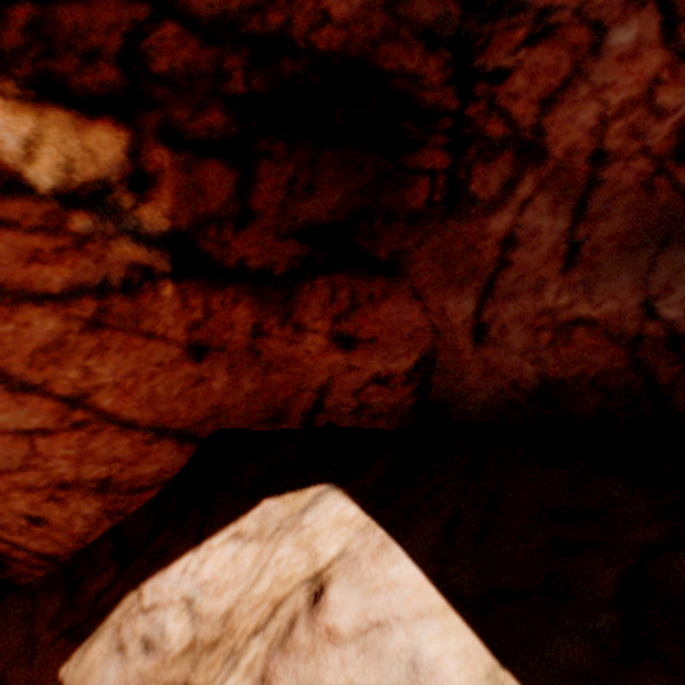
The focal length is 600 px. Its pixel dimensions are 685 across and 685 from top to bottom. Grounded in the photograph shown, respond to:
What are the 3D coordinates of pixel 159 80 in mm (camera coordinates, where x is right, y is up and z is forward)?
(-1203, 1793, 4397)

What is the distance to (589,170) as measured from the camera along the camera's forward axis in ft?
13.4

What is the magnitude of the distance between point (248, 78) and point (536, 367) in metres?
3.05

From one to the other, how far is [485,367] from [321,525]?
5.76 feet

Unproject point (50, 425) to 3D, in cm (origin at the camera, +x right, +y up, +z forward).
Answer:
(-223, -65, 514)

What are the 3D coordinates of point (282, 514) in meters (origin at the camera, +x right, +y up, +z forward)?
(-0.42, -1.33, 4.77)

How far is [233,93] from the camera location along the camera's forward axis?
4.63m

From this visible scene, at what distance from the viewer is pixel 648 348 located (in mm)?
4229

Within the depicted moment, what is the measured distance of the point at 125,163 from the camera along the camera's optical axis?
14.4 feet

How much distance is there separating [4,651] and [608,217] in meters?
6.58

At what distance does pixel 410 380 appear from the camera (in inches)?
199

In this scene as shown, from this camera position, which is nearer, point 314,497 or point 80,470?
point 314,497

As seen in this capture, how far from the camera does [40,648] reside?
5766mm

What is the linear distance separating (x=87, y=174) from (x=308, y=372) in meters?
2.16

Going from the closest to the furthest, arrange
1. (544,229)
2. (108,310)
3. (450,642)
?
(450,642)
(544,229)
(108,310)

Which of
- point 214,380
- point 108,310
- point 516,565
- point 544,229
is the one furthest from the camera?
point 214,380

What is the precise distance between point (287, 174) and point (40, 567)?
14.5 feet

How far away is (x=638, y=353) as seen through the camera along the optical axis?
14.0 ft

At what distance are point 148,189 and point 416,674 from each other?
141 inches

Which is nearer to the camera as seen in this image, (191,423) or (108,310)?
(108,310)

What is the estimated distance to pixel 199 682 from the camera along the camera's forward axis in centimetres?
420

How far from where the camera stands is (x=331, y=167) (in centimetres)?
512

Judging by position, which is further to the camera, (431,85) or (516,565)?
(431,85)
